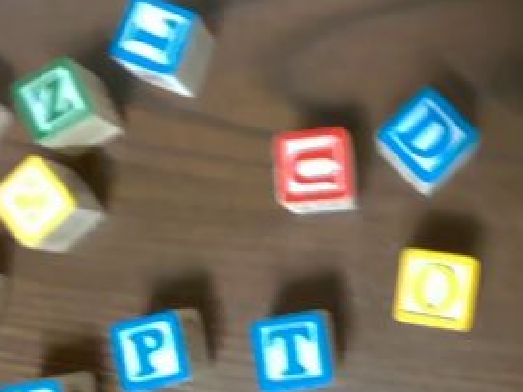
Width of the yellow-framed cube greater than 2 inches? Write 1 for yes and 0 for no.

0

